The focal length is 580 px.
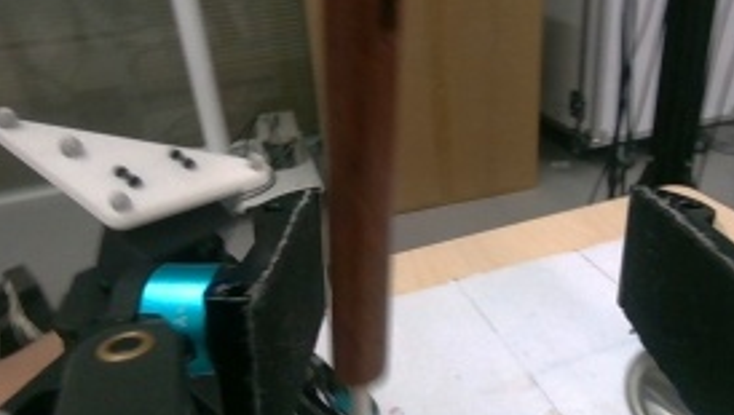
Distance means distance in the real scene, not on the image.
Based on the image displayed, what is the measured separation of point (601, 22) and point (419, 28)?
0.692 meters

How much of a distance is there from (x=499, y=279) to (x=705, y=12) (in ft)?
3.392

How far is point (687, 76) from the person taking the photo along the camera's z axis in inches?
49.79

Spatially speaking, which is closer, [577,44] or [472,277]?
[472,277]

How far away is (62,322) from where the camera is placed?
216mm

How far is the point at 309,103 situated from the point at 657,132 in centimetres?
160.3

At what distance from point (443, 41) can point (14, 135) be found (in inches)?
68.05

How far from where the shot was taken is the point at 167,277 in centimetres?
8.1

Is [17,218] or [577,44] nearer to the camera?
[577,44]

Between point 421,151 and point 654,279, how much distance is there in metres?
1.892

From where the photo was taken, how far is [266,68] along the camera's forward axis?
2.503 metres

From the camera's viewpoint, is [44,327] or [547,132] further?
[547,132]

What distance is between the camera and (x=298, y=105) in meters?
2.607

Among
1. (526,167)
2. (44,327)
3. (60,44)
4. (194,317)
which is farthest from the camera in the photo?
(60,44)

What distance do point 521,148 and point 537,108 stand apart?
0.152 m

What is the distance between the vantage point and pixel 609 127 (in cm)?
215.8

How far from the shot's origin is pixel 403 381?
16.95 inches

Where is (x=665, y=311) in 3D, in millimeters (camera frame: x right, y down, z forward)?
(44, 15, 83)

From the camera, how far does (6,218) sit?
2.360 meters

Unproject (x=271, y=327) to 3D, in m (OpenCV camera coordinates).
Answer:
(-0.012, 0.015, 0.075)

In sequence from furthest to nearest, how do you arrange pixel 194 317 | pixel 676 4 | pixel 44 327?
1. pixel 44 327
2. pixel 676 4
3. pixel 194 317

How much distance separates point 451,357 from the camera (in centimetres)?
44.7

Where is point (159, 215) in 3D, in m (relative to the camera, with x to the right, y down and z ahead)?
(-0.070, 0.003, 0.204)
